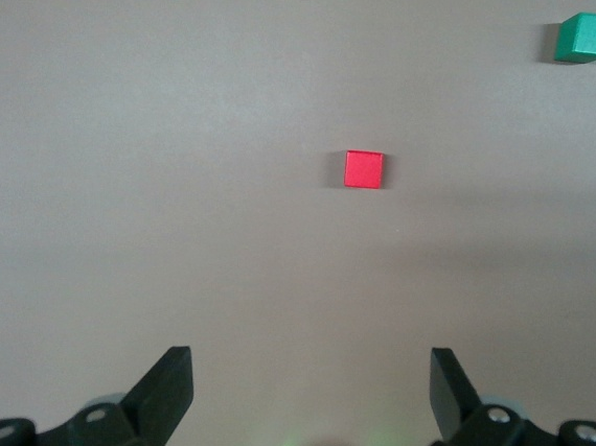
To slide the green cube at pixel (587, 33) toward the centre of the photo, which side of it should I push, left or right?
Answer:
right
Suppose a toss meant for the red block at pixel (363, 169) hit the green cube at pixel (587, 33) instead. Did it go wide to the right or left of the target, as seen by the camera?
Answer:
right
